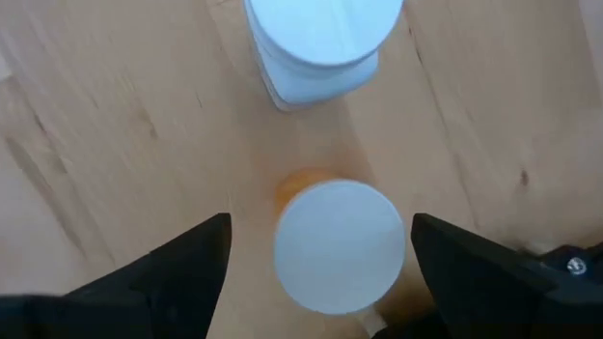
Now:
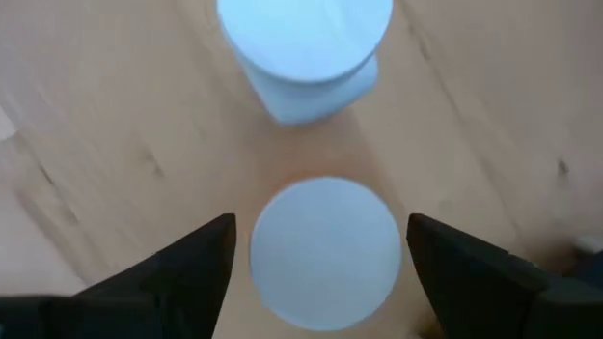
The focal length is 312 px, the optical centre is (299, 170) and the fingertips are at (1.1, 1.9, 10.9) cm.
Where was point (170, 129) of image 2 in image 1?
[171, 98]
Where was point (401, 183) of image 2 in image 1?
[384, 175]
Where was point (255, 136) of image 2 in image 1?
[251, 115]
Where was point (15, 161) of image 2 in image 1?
[7, 106]
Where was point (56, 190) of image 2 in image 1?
[48, 140]
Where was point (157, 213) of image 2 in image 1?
[150, 180]
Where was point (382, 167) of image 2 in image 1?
[368, 158]
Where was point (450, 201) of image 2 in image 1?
[424, 196]
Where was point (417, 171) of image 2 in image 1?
[399, 165]
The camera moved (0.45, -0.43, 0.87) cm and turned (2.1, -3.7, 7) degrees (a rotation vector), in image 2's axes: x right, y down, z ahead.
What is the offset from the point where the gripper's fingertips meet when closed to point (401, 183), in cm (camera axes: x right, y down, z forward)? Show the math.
Match in image 1: (384, 175)
Lens distortion: small
Without the rotation = (384, 175) rotated by (-2.1, 3.7, -7) degrees = (407, 175)
Parallax in y = 175 - 183 = -8 px, too small to triangulate
Estimated depth: about 15.4 cm
Right of the camera = (x - centre x) * depth / focal length = (401 - 299) * 15.4 / 312 = 5.0 cm
Down from the camera = (y - centre y) * depth / focal length = (183 - 170) * 15.4 / 312 = 0.6 cm
From the fingertips = (right, down, depth) - fingertips = (5.0, 0.6, 15.4) - (1.1, 1.9, 10.9) = (3.9, -1.3, 4.5) cm
Would closing now pinch that exact spot? no
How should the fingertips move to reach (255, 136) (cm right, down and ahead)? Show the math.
Match in image 1: (251, 115)
Lens distortion: small
Without the rotation = (251, 115) rotated by (-2.1, 3.7, -7) degrees = (266, 132)
Parallax in x = 266 - 255 = 11 px
Pixels from centre = 266 - 299 = -33 px
Depth = (focal length * move right - pixels from centre * move ahead) / parallax = (312 * 0.45 - (-33) * 0.87) / 11 = (140.4 - (-28.71)) / 11 = 169.11 / 11 = 15.4 cm
Right of the camera = (x - centre x) * depth / focal length = (255 - 299) * 15.4 / 312 = -2.2 cm
Down from the camera = (y - centre y) * depth / focal length = (136 - 170) * 15.4 / 312 = -1.7 cm
From the fingertips = (right, down, depth) - fingertips = (-2.2, -1.7, 15.4) - (1.1, 1.9, 10.9) = (-3.3, -3.6, 4.5) cm
Would closing now pinch that exact spot? no
